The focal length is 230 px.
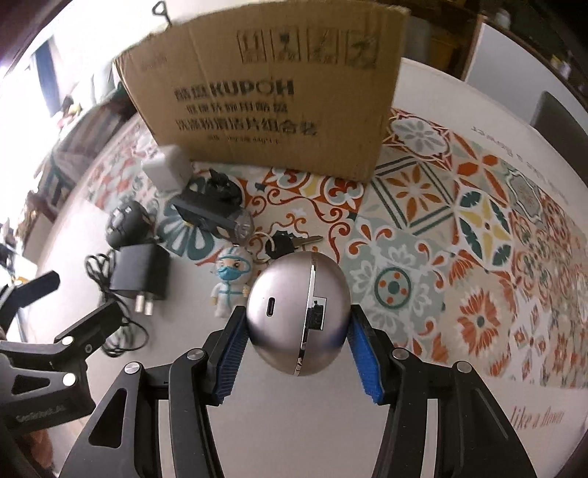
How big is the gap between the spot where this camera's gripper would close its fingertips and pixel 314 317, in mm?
32

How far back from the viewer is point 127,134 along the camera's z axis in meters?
0.289

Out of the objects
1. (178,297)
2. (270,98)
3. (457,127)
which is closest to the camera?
(270,98)

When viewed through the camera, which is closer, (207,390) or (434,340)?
(207,390)

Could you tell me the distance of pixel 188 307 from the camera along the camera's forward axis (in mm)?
165

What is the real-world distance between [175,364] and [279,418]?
10.5 cm

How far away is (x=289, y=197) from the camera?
0.645 feet

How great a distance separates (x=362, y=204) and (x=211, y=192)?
0.130 m

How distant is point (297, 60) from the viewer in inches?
3.86

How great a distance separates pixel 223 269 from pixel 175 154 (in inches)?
5.05

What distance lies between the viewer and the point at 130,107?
33.5 centimetres

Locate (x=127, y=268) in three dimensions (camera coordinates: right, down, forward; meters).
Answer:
(-0.143, 0.013, 0.151)

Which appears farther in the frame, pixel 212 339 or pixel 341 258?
pixel 341 258

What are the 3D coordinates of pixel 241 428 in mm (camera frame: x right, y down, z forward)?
(-41, 129, 127)

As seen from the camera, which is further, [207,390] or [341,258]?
[341,258]

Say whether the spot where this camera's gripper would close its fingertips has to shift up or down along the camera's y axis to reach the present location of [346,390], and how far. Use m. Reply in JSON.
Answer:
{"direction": "down", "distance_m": 0.060}

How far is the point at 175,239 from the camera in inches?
7.47

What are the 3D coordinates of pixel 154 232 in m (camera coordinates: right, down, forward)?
(-0.145, -0.021, 0.196)

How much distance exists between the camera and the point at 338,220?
0.605 feet

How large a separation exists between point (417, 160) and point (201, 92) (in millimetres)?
220

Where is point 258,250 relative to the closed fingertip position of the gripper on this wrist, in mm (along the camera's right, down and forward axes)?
(-32, -39, 50)

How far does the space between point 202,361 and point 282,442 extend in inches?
4.41

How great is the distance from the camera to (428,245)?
6.72 inches

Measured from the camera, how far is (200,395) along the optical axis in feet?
0.203

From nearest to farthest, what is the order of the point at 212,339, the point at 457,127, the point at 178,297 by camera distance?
1. the point at 212,339
2. the point at 178,297
3. the point at 457,127

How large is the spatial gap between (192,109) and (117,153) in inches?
9.97

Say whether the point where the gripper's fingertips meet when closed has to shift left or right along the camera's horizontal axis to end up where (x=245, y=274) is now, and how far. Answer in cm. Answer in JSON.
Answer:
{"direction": "left", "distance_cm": 3.7}
